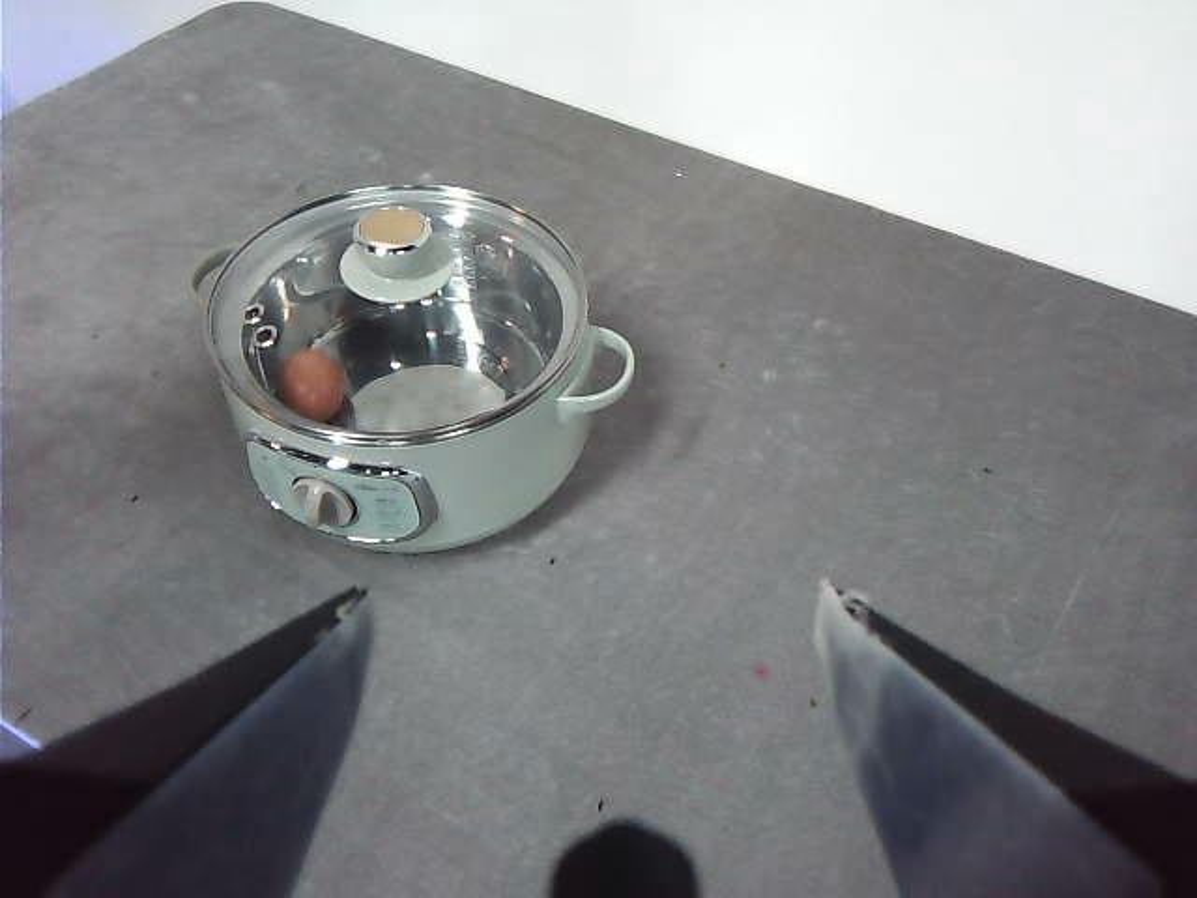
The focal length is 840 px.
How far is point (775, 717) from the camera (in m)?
0.52
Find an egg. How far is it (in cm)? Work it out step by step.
Pixel: (315, 384)
Edges: (280, 377), (346, 390)
Size in the image = √((346 − 280)² + (390 − 377)²) = 67 px
True size ≈ 4.8 cm
Depth = focal length × true size / size in the image = 840 × 4.8 / 67 = 60.2 cm
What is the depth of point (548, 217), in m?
0.80
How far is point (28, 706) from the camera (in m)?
0.50
